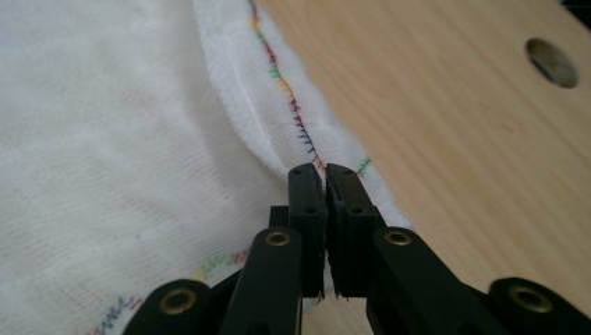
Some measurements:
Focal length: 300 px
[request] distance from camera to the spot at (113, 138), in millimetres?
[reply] 120 mm or so.
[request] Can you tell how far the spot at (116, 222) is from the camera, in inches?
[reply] Estimated at 4.3 in.
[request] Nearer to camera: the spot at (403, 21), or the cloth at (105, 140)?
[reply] the cloth at (105, 140)
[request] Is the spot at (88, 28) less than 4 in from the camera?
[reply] No
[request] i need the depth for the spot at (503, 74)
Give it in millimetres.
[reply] 212 mm from the camera.
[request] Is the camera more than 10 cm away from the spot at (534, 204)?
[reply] Yes
